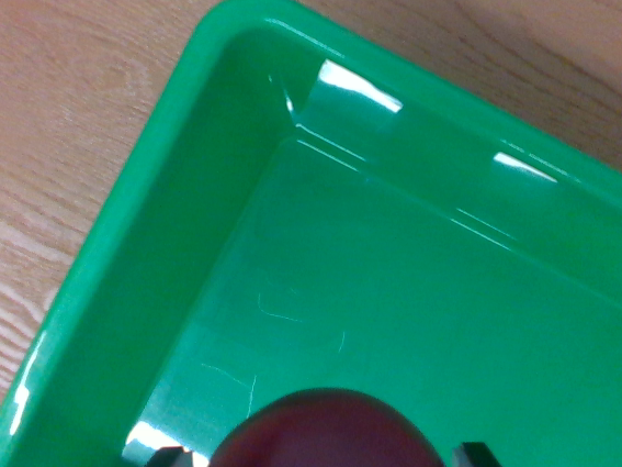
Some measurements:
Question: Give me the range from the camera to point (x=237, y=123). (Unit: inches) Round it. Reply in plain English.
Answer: That's 11 inches.

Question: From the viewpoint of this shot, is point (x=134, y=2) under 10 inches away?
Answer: no

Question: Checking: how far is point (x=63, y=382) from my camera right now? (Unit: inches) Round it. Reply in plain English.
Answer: It's 10 inches away.

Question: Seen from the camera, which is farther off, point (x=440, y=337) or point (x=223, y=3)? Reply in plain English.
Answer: Point (x=440, y=337) lies farther out.

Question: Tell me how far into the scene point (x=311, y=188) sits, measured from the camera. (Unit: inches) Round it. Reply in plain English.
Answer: Roughly 14 inches.

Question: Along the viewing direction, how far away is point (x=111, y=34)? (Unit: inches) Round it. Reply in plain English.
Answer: Maybe 14 inches.

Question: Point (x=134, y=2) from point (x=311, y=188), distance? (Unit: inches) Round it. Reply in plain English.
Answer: Around 5 inches.

